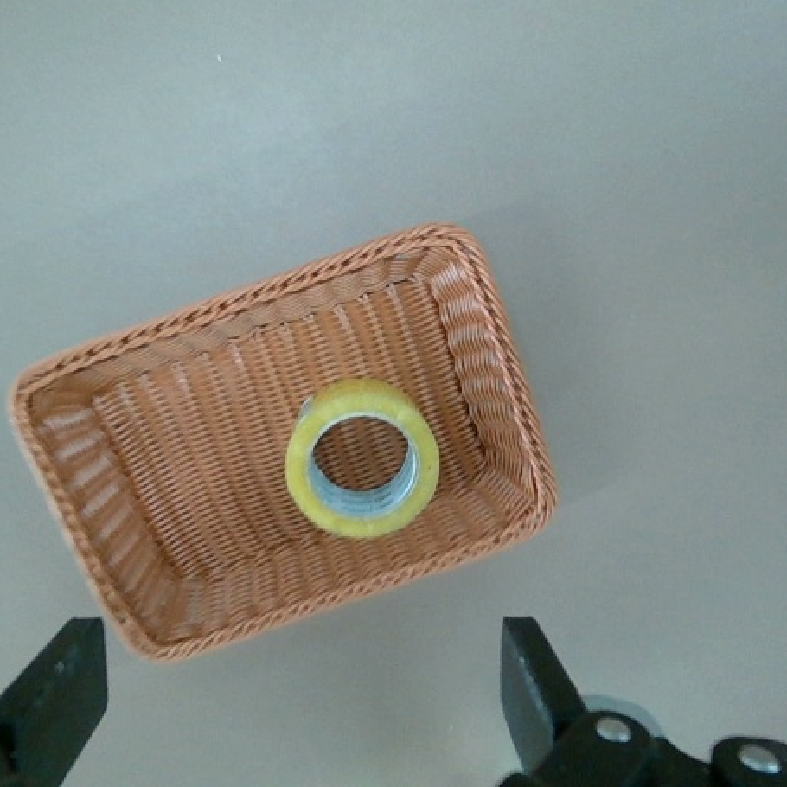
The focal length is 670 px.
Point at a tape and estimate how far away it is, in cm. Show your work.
Pixel: (360, 514)
Edge pixels: (286, 458), (438, 458)
Apparent span = 438 - 286 = 152 px
Actual span ≈ 10.7 cm
Depth = focal length × actual span / apparent span = 670 × 10.7 / 152 = 47.2 cm
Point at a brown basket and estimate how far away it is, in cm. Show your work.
Pixel: (156, 428)
Edge pixels: (64, 526), (520, 366)
Apparent span = √((520 - 64)² + (526 - 366)²) = 483 px
Actual span ≈ 33.6 cm
Depth = focal length × actual span / apparent span = 670 × 33.6 / 483 = 46.6 cm
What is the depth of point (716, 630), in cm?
57.6
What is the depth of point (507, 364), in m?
0.465
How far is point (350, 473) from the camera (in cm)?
53.2
